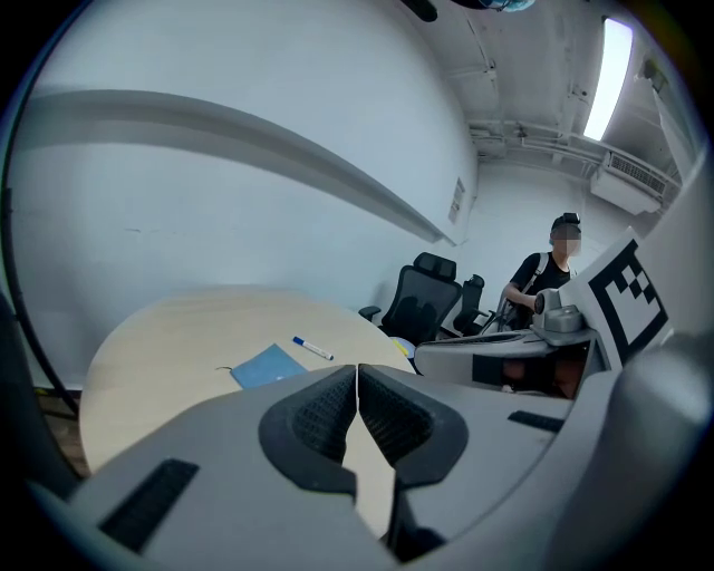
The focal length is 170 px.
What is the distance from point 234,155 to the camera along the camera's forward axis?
552mm

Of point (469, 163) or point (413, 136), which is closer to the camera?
point (413, 136)

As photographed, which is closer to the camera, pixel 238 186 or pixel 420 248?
pixel 238 186

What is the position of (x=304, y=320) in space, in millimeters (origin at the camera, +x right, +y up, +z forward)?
(-227, -162, 697)

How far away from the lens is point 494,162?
7.495 ft

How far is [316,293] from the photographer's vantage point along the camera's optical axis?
1.202 m

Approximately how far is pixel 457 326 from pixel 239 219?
300.6 centimetres

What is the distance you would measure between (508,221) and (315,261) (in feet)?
11.036

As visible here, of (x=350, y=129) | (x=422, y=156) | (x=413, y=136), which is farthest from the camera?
(x=422, y=156)

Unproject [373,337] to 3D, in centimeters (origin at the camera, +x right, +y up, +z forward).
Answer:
(7.1, -24.0, 72.0)

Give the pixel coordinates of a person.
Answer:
[546,279]

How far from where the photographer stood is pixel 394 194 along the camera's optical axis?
3.896ft

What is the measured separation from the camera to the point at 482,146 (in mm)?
2078

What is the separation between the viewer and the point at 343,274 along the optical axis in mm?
1326

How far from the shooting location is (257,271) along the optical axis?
84.5cm

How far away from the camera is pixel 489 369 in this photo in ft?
0.284

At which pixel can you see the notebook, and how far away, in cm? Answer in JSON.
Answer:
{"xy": [268, 365], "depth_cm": 40.6}

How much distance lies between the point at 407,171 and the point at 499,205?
2572mm

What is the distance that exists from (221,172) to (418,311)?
1617 mm
